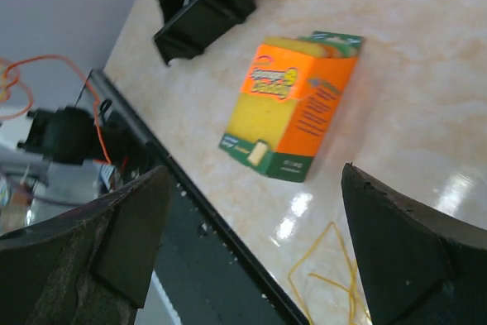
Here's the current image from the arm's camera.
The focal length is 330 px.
Along the tool's pointing axis, how far past the tip is the light Sponge Daddy box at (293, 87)?
[A] 13.2 cm [B] 3.4 cm [C] 6.7 cm
Answer:
A
So if I just push forward from here, do I pass within 3 cm of the light Sponge Daddy box?
[A] No [B] Yes
Answer:
A
